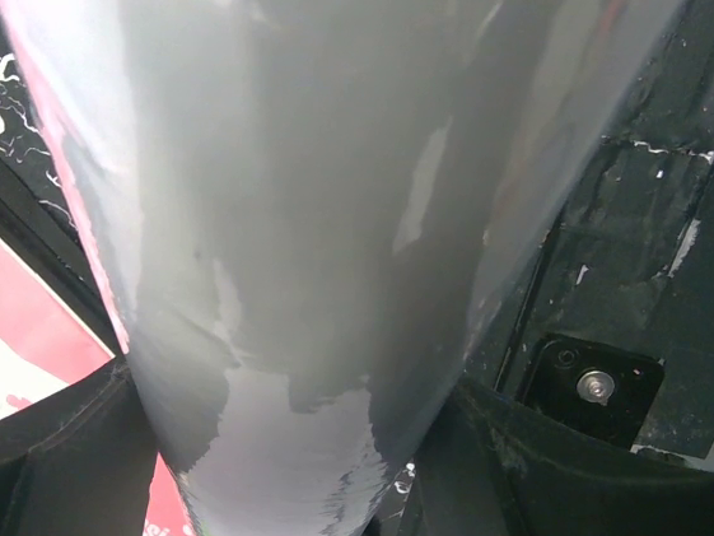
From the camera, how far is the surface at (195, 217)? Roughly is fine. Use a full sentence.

The estimated depth of the surface at (195, 217) from the camera is 2 inches.

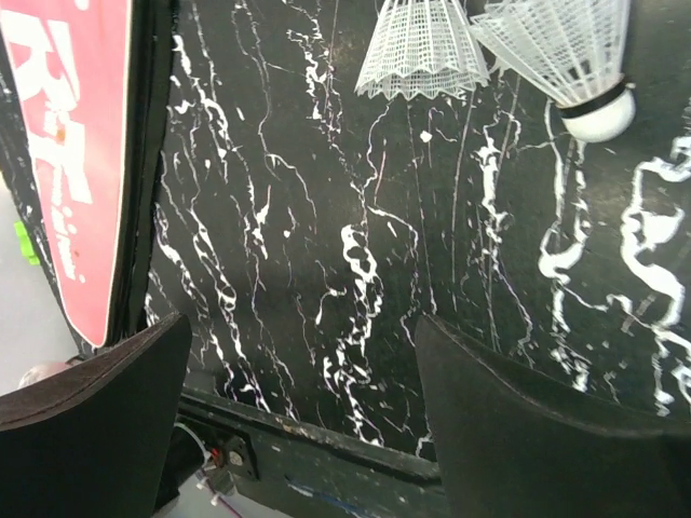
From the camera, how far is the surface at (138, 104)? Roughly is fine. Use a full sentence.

The estimated depth of the surface at (138, 104) from the camera is 15 inches.

